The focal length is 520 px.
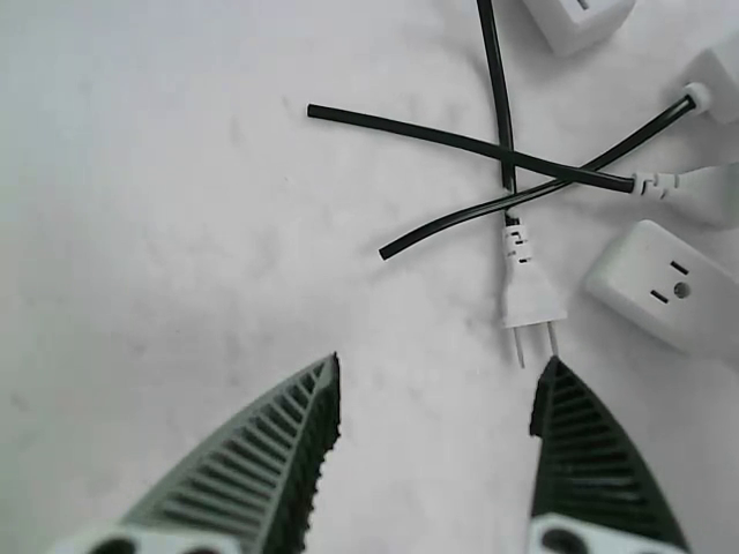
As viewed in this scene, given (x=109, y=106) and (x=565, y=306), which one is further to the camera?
(x=109, y=106)

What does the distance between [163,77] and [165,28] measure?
0.073ft

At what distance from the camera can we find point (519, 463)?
0.648ft

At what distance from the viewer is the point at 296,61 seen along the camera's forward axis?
0.720 feet

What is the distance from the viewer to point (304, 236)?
21.4cm

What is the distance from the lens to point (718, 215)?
0.631 ft

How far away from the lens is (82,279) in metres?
0.222

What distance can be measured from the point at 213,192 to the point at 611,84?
16.6 cm

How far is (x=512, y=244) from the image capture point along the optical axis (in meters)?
0.198

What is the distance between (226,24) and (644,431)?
0.234m

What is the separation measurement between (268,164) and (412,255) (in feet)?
0.234

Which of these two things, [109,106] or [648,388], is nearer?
[648,388]

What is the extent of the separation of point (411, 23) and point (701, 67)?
110 millimetres

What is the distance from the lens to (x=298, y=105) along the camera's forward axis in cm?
21.8

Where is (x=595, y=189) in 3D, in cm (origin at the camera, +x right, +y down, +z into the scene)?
(8.7, -3.4, 20.3)

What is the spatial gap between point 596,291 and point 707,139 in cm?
7.4

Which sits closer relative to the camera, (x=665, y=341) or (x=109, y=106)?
(x=665, y=341)

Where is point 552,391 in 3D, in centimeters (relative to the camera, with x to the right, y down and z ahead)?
(3.8, 2.4, 11.0)

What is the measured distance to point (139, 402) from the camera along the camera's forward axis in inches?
8.50

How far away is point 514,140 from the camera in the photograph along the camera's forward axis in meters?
0.207

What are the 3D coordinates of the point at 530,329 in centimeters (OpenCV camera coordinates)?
(6.2, 2.0, 20.1)
